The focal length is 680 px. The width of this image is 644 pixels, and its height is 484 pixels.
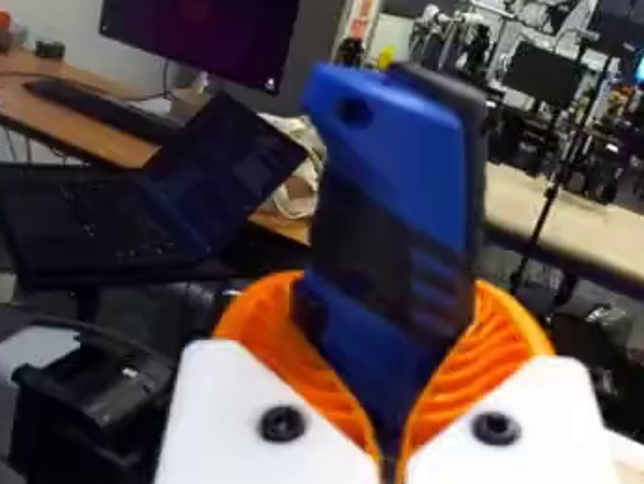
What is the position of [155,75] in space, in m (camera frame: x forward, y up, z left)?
(3.014, 0.722, 0.715)

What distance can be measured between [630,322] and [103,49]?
89.55 inches

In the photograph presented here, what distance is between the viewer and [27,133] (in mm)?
1551

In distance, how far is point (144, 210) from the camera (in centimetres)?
104.3

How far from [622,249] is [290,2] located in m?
1.254

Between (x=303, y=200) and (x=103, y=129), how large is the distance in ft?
1.742

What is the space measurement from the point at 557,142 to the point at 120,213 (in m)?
3.791

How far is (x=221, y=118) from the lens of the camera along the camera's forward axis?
3.605 feet

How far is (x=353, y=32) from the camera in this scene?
3062mm

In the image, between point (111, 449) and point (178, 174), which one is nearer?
point (111, 449)

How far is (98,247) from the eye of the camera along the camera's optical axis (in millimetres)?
905

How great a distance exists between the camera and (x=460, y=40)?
4.062 metres

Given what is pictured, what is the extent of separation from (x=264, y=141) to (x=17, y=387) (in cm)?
68.1

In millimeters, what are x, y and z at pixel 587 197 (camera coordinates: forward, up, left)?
(2580, 174, -1027)

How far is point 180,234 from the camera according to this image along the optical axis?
0.990 m

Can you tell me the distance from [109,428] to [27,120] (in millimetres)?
1368

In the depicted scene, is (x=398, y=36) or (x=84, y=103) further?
(x=398, y=36)

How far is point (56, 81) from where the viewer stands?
73.74 inches

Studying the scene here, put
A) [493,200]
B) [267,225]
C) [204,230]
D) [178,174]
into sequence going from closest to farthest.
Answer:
1. [204,230]
2. [178,174]
3. [267,225]
4. [493,200]

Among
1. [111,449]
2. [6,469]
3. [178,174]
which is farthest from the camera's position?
[178,174]

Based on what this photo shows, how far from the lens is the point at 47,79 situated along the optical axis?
1875 mm

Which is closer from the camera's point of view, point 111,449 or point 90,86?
point 111,449

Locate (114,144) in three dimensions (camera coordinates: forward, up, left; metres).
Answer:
(1.591, 0.222, 0.468)
